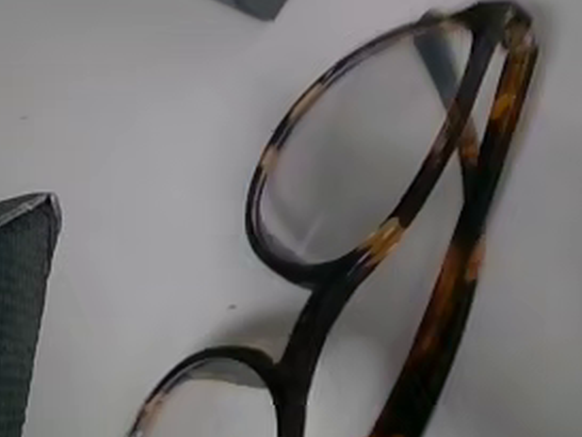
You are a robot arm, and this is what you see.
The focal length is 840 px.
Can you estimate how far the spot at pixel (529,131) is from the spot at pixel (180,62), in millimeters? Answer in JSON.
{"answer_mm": 71}
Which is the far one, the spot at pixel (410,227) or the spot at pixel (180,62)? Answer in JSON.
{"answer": "spot at pixel (180,62)"}
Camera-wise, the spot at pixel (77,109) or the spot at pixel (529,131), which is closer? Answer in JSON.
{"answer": "spot at pixel (529,131)"}
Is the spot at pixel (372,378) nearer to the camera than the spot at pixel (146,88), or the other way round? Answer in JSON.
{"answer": "spot at pixel (372,378)"}
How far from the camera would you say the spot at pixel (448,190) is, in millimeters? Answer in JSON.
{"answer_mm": 145}
